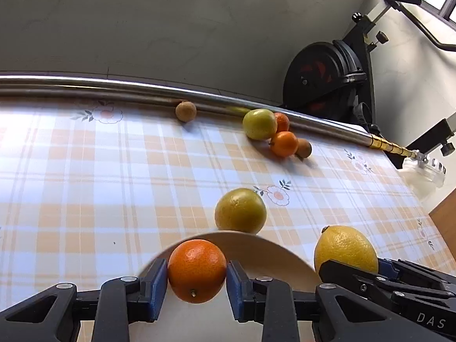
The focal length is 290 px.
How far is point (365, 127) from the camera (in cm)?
78.5
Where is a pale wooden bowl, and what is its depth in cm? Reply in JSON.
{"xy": [263, 252], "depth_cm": 24.8}
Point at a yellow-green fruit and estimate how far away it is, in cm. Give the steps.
Pixel: (240, 209)
Opposite edges: (215, 207), (267, 213)
Apparent size = √((267 - 215)² + (213 - 207)²) = 52 px
Real size ≈ 4.6 cm
Distance from the camera = focal length × real size / apparent size = 290 × 4.6 / 52 = 25.7 cm
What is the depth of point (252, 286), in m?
0.11
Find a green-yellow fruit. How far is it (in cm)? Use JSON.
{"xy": [259, 123], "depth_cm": 37.2}
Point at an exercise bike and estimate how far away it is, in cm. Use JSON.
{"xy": [329, 78], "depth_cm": 111.0}
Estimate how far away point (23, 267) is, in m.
0.19
